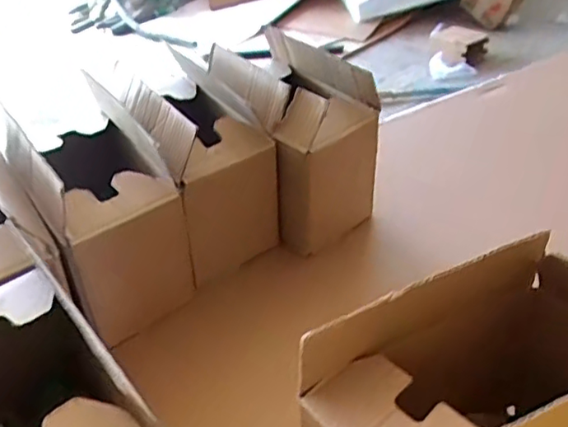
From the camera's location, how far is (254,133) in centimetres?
73.1

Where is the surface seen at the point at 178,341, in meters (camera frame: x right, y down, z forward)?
(-0.142, 0.171, 0.791)

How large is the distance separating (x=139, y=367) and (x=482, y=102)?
0.794 meters

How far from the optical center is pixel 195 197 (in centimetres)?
68.6

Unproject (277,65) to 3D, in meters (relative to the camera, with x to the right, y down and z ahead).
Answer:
(-0.011, -0.225, 0.898)

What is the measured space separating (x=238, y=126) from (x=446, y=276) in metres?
0.379

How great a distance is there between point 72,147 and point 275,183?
25.4 cm

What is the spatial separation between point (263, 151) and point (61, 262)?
0.264 meters

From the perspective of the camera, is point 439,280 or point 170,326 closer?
point 439,280

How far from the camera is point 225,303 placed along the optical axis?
0.789 m

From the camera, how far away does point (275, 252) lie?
0.759 m

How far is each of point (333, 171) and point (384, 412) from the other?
44.2cm

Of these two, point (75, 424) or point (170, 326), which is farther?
point (170, 326)

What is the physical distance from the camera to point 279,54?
870 mm

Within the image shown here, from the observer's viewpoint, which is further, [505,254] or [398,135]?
[398,135]

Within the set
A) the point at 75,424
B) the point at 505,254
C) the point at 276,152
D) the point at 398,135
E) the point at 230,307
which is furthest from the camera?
the point at 398,135

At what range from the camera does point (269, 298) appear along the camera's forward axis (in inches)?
31.14

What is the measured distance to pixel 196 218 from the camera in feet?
2.320

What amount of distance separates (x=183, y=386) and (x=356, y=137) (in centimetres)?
40.5

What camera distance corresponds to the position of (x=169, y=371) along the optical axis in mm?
791

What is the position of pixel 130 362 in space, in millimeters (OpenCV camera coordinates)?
(-200, 194, 770)

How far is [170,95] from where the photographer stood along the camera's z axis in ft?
2.671

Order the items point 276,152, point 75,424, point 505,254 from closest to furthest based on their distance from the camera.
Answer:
1. point 75,424
2. point 505,254
3. point 276,152
